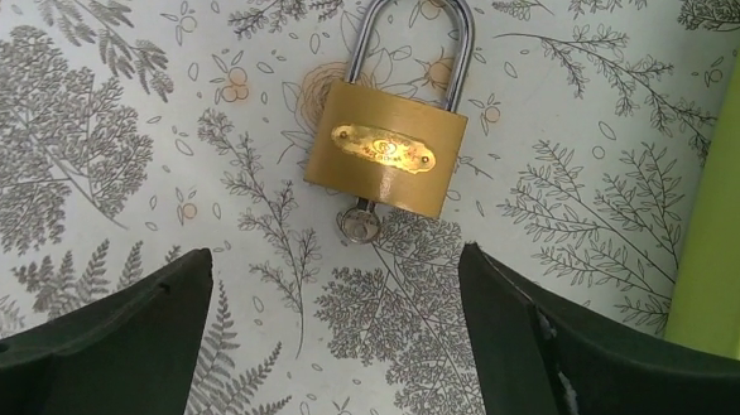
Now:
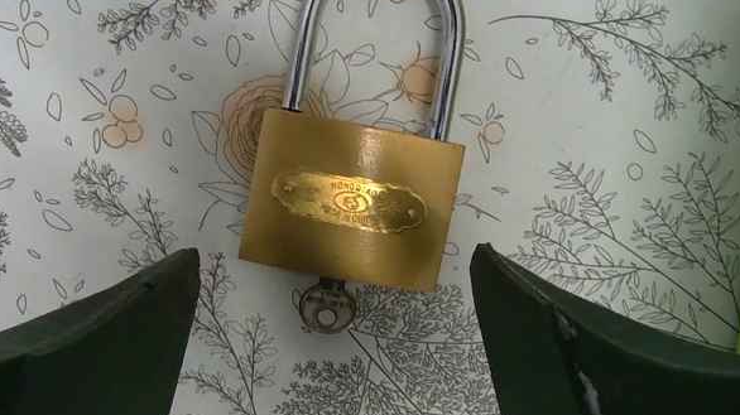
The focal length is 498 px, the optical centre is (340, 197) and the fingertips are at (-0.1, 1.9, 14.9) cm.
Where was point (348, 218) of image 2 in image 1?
[381, 158]
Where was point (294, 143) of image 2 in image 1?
[349, 104]
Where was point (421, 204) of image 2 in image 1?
[433, 155]
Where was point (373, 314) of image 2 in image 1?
[393, 237]
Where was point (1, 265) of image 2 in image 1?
[144, 174]
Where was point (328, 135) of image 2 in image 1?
[373, 100]
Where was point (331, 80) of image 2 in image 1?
[379, 68]
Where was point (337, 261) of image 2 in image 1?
[371, 187]
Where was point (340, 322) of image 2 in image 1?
[368, 235]
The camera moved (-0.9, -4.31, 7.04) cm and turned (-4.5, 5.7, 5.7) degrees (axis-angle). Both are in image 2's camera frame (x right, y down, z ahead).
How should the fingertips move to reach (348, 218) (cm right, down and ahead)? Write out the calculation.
Same point in image 1: (381, 158)
Lens distortion: small
Corrected for the turn = (381, 158) rotated by (4.5, -5.7, -5.7) degrees = (326, 117)
Shift in y = 117 - 218 = -101 px
Pixels from centre = 117 - 197 = -80 px
Depth = (focal length · move down - pixels from centre · move ahead) / shift = (498 · (-4.31) - (-80) · 7.04) / (-101) = (-2146.38 - (-563.2)) / (-101) = -1583.18 / (-101) = 15.7 cm
Right of the camera = (x - centre x) · depth / focal length = (348 - 340) · 15.7 / 498 = 0.3 cm
Down from the camera = (y - centre y) · depth / focal length = (218 - 197) · 15.7 / 498 = 0.7 cm
Offset = (right, down, depth) - fingertips = (0.3, 0.7, 15.7) - (-0.1, 1.9, 14.9) = (0.4, -1.2, 0.8) cm
Would the fingertips close on that exact spot? maybe
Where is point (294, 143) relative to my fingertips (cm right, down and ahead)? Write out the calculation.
Same point in image 1: (349, 104)
Lens distortion: small
Corrected for the turn = (349, 104) rotated by (4.5, -5.7, -5.7) degrees = (288, 64)
Shift in y = 64 - 143 = -79 px
Pixels from centre = 64 - 197 = -133 px
Depth = (focal length · move down - pixels from centre · move ahead) / shift = (498 · (-4.31) - (-133) · 7.04) / (-79) = (-2146.38 - (-936.32)) / (-79) = -1210.06 / (-79) = 15.3 cm
Right of the camera = (x - centre x) · depth / focal length = (294 - 340) · 15.3 / 498 = -1.4 cm
Down from the camera = (y - centre y) · depth / focal length = (143 - 197) · 15.3 / 498 = -1.7 cm
Offset = (right, down, depth) - fingertips = (-1.4, -1.7, 15.3) - (-0.1, 1.9, 14.9) = (-1.3, -3.6, 0.4) cm
Would the fingertips close on that exact spot? no
